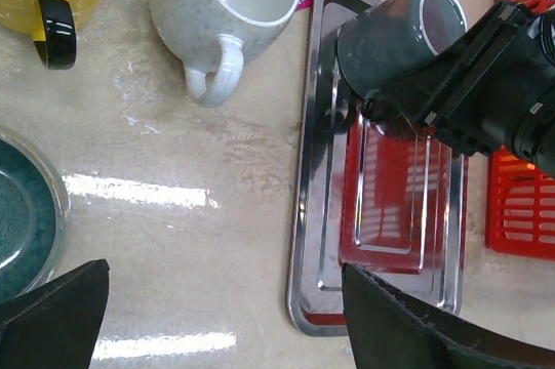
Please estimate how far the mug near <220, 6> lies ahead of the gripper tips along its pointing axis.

approximately 16.6 cm

